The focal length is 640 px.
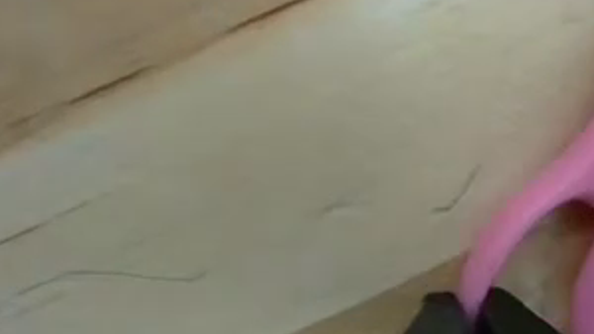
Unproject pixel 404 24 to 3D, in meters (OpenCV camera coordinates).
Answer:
(0.015, -0.019, 0.088)

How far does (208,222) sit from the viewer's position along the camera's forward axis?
9.6 centimetres

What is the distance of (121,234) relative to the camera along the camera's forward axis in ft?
0.312

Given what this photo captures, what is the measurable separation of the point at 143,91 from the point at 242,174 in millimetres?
17

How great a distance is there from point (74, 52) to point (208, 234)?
0.099 feet

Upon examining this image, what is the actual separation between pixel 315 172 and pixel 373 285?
0.022 metres

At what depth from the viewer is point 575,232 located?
102 millimetres

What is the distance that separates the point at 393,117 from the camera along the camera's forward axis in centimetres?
9.2

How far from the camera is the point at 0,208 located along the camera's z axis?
0.302 feet

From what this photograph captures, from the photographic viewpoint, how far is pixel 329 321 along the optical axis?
0.105 meters

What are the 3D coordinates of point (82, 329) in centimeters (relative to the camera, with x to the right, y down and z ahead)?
(-3.1, 2.4, 10.0)

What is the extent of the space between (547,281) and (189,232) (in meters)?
0.060

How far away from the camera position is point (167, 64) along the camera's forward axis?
8.7 centimetres

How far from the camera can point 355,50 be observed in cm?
8.8

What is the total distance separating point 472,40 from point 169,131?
0.143 feet

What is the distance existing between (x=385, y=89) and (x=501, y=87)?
0.018 metres

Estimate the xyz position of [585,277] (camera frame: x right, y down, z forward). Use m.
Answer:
(0.049, 0.019, 0.102)

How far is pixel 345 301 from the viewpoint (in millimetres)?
103
